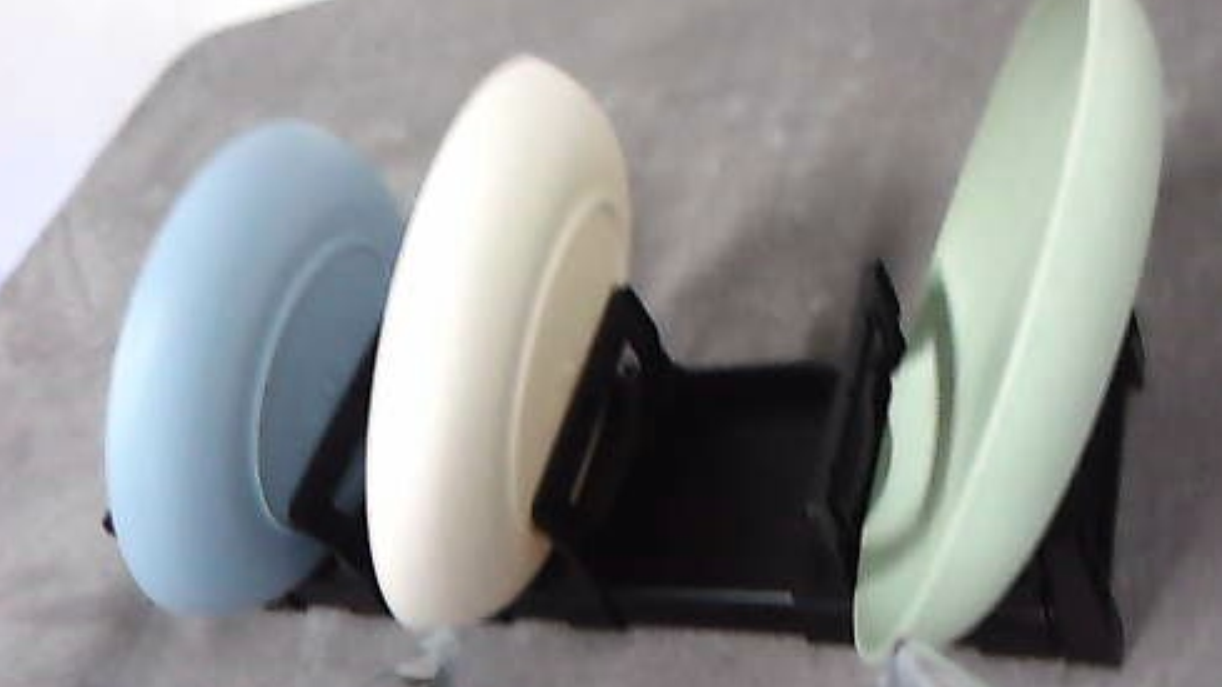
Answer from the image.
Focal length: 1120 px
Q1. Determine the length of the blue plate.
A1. The longest visible dimension of the blue plate is 7.2 inches.

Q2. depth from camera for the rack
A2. The rack lies at roughly 17.7 inches from the camera.

